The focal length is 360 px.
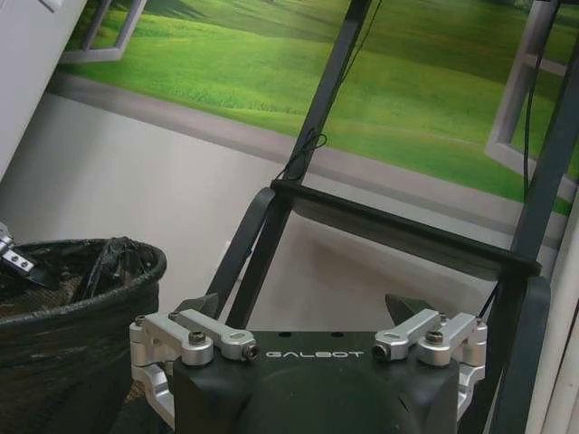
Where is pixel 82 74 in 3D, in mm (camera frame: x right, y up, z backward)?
(-703, 508, -1224)

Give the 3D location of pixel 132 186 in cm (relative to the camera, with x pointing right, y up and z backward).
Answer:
(-47.4, 10.4, -110.3)

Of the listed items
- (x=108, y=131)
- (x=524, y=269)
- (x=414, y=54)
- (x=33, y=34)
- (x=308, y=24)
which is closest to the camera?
(x=524, y=269)

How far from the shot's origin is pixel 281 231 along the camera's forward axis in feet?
2.847

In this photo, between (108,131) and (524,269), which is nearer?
(524,269)

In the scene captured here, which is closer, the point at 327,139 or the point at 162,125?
the point at 327,139

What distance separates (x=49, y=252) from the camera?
393mm

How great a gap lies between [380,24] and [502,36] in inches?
12.74

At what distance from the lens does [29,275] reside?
0.379 m

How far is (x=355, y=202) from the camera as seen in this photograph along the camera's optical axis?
634 millimetres

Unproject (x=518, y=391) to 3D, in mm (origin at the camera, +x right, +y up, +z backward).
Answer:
(358, -263, -535)

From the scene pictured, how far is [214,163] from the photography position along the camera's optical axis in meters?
1.054

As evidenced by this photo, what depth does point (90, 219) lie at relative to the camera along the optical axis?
43.94 inches

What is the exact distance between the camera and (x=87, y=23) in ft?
4.125

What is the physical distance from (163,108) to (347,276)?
775 mm

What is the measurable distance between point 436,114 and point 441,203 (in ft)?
0.801

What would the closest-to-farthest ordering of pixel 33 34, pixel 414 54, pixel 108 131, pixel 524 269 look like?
pixel 524 269 → pixel 33 34 → pixel 414 54 → pixel 108 131

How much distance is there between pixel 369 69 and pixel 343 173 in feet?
1.029

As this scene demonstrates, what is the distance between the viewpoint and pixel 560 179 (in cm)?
71.6

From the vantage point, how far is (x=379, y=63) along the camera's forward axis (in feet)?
3.265

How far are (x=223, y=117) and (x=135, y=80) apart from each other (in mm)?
358

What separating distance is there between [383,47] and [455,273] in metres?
0.654

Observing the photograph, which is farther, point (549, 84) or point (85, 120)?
point (85, 120)
